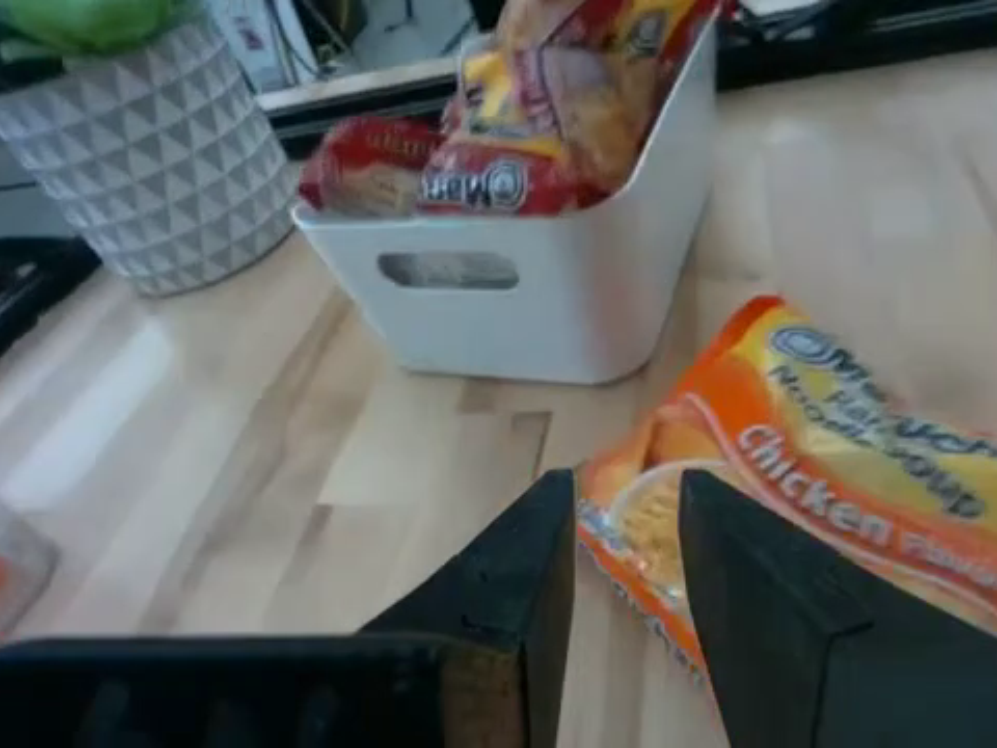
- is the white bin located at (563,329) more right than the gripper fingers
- no
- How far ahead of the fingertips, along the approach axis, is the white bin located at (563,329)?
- approx. 14.4 cm
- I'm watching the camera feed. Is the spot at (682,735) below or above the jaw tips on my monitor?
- below
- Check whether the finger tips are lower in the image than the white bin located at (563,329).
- yes
